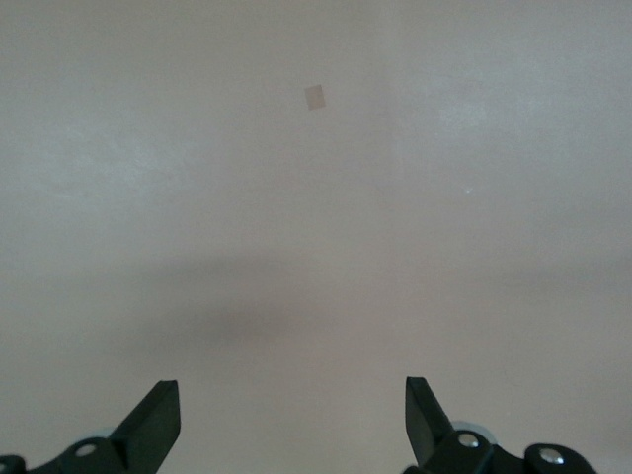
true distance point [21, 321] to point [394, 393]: 59.1cm
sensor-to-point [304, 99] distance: 51.6cm
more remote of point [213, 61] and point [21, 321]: point [21, 321]
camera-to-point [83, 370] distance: 60.2cm
